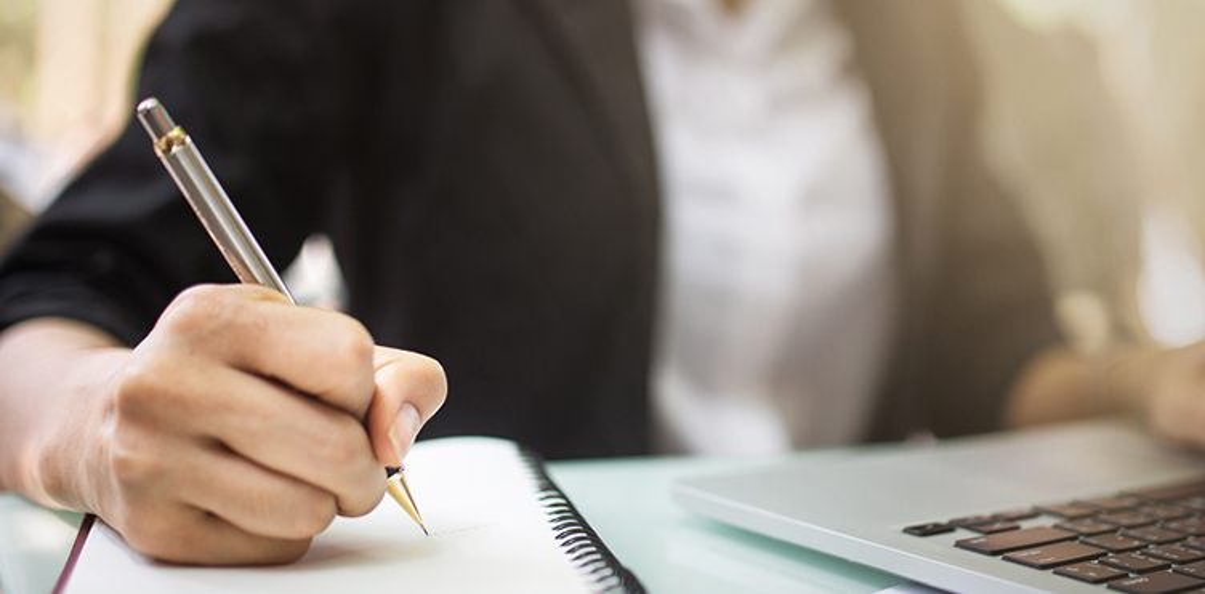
1. How long is it, the pen at [231, 232]?
[A] 3 in
[B] 5 in
[B] 5 in
2. With the gripper opened to 0.8 in, will the pen at [231, 232] fit between the fingers?
[A] Yes
[B] No
[A] Yes
3. How far does the camera sit from the pen at [231, 232]?
[A] 10 in
[B] 22 in
[A] 10 in
